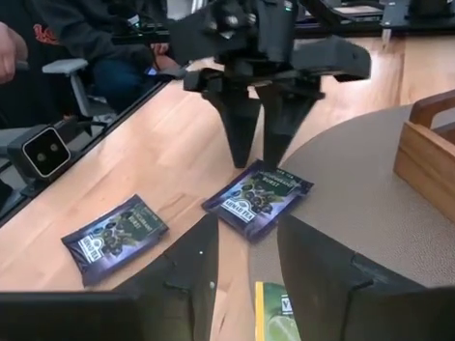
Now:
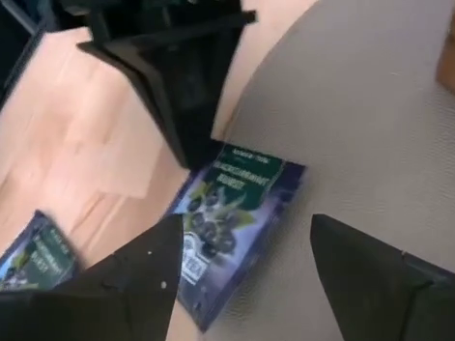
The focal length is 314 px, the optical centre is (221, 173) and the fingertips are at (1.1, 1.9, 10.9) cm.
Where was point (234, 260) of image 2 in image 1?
[270, 216]
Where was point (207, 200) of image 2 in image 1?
[255, 187]
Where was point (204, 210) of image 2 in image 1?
[254, 191]
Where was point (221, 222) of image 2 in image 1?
[264, 198]
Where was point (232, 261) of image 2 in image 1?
[269, 216]
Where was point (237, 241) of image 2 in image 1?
[272, 208]
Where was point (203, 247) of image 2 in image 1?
[252, 207]
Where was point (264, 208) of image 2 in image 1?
[288, 197]
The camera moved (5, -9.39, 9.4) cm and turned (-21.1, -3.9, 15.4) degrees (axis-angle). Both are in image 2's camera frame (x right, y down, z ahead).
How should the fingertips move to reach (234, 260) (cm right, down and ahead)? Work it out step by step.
In image 1: (270, 216)
Lens distortion: small
Corrected for the turn = (270, 216) rotated by (21.1, 3.9, -15.4) degrees = (288, 82)
Disparity in y = 82 - 260 = -178 px
Pixels from centre = 82 - 173 = -91 px
Depth = (focal length · move down - pixels from centre · move ahead) / disparity = (314 · (-9.39) - (-91) · 9.4) / (-178) = (-2948.46 - (-855.4)) / (-178) = -2093.06 / (-178) = 11.8 cm
Right of the camera = (x - centre x) · depth / focal length = (234 - 221) · 11.8 / 314 = 0.5 cm
Down from the camera = (y - centre y) · depth / focal length = (260 - 173) · 11.8 / 314 = 3.3 cm
From the fingertips = (right, down, depth) - fingertips = (0.5, 3.3, 11.8) - (1.1, 1.9, 10.9) = (-0.6, 1.4, 0.9) cm
Is that point where the fingertips would close? maybe
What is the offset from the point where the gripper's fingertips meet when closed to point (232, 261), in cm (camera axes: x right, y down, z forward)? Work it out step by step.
In image 1: (269, 216)
Lens distortion: small
Corrected for the turn = (269, 216) rotated by (21.1, 3.9, -15.4) degrees = (287, 82)
Disparity in y = 82 - 261 = -179 px
Pixels from centre = 82 - 173 = -91 px
Depth = (focal length · move down - pixels from centre · move ahead) / disparity = (314 · (-9.39) - (-91) · 9.4) / (-179) = (-2948.46 - (-855.4)) / (-179) = -2093.06 / (-179) = 11.7 cm
Right of the camera = (x - centre x) · depth / focal length = (232 - 221) · 11.7 / 314 = 0.4 cm
Down from the camera = (y - centre y) · depth / focal length = (261 - 173) · 11.7 / 314 = 3.3 cm
From the fingertips = (right, down, depth) - fingertips = (0.4, 3.3, 11.7) - (1.1, 1.9, 10.9) = (-0.7, 1.4, 0.8) cm
Is that point where the fingertips would close? maybe
